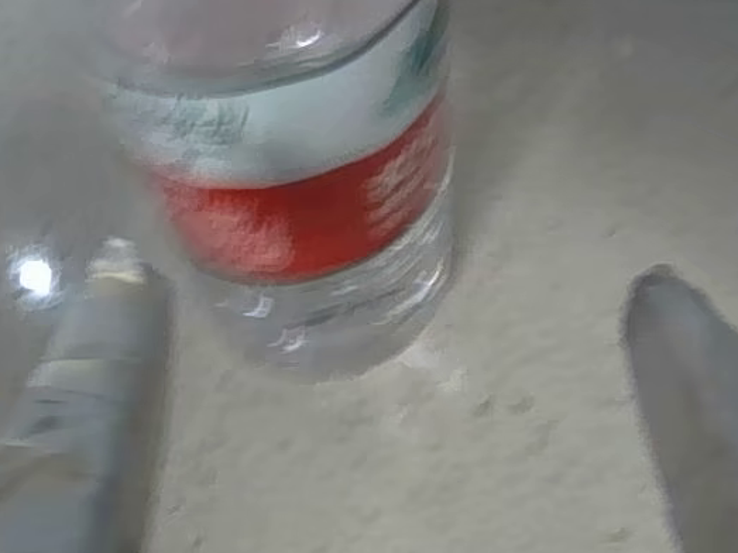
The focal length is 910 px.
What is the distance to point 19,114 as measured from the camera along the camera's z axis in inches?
11.06

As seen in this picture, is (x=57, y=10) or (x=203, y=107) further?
(x=57, y=10)

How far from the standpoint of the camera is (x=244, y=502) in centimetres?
21.5

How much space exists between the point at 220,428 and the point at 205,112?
4.21 inches

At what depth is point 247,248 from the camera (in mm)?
168

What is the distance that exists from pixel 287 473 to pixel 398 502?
28 mm

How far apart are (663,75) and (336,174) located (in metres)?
0.146

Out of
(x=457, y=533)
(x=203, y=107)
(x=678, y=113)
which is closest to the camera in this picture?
(x=203, y=107)

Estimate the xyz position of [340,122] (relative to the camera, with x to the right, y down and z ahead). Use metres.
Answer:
(-0.005, -0.023, 0.141)

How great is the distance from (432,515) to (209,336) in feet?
0.248

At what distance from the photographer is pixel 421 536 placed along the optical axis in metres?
0.207

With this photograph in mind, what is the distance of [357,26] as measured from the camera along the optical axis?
12.8 cm

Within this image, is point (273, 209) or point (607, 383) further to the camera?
point (607, 383)

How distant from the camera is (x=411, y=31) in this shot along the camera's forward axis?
0.442ft

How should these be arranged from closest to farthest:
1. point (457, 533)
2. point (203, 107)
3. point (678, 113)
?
point (203, 107)
point (457, 533)
point (678, 113)

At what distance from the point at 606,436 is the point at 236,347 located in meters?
0.094

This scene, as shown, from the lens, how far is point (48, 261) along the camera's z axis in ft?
0.833

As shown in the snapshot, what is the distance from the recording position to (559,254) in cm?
23.8

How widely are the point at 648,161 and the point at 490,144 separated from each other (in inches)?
1.66

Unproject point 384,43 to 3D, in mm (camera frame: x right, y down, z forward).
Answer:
(2, -33, 132)

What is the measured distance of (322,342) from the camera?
207 mm

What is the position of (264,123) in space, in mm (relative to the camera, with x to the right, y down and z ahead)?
(-16, -23, 139)
